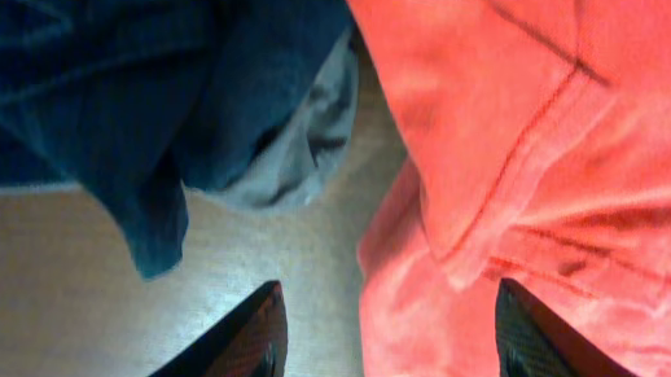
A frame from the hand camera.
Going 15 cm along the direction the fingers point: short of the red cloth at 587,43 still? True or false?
false

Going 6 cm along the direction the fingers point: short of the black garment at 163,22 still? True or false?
false

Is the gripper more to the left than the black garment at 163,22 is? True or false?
false

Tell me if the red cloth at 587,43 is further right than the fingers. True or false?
true

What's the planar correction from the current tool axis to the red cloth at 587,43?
6.5 cm to the right, then 4.3 cm up

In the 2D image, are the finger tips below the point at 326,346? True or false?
false

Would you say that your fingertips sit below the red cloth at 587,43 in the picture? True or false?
true

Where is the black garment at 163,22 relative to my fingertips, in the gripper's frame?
5.9 cm to the left, then 5.5 cm up, then 4.2 cm forward

